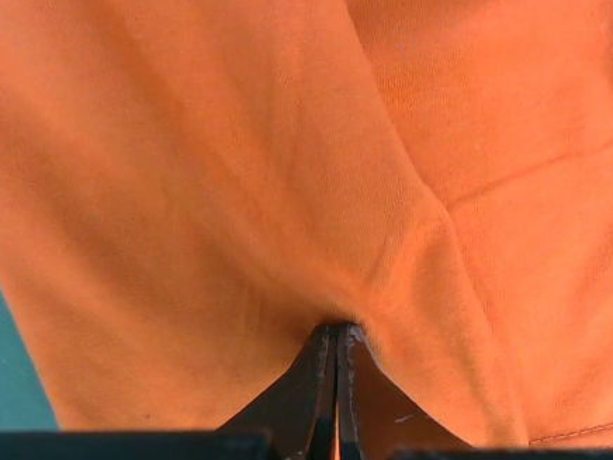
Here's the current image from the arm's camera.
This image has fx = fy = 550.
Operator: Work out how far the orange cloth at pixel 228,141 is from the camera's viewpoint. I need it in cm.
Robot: 13.1 centimetres.
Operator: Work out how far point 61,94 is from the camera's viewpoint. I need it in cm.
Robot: 12.4 centimetres.
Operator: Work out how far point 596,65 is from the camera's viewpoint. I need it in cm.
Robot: 13.3 centimetres.
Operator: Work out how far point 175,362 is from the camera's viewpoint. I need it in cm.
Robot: 14.8 centimetres.
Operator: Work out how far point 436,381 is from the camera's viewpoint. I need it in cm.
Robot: 15.0 centimetres.
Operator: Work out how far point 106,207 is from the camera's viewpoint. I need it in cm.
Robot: 13.5 centimetres.
